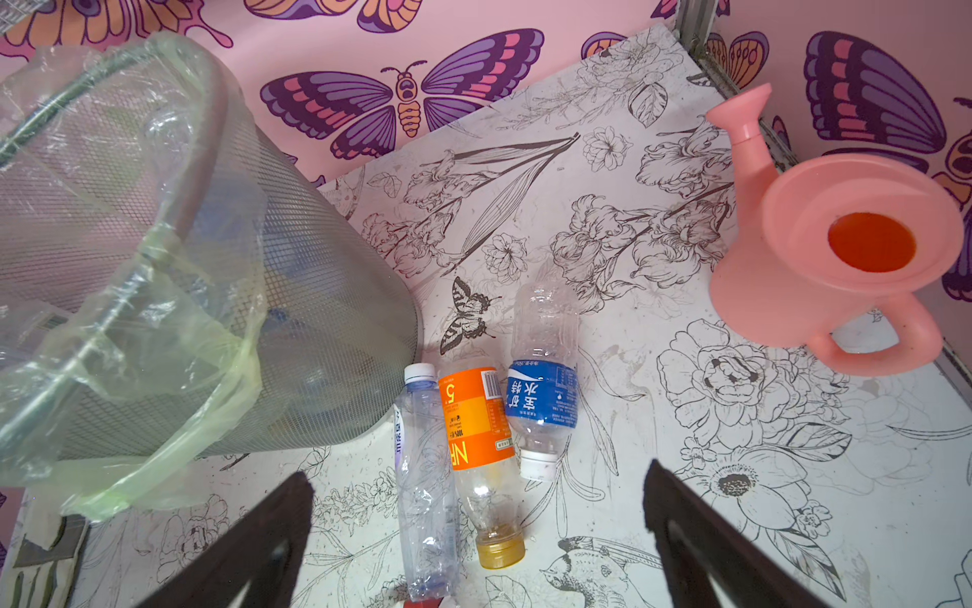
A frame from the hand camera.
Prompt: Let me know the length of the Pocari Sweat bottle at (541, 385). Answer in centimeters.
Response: 19 cm

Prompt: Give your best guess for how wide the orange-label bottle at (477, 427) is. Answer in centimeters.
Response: 5 cm

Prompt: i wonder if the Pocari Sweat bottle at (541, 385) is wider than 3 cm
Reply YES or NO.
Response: YES

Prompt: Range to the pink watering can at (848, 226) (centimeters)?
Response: 22 cm

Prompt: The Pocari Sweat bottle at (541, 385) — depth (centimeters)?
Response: 29 cm

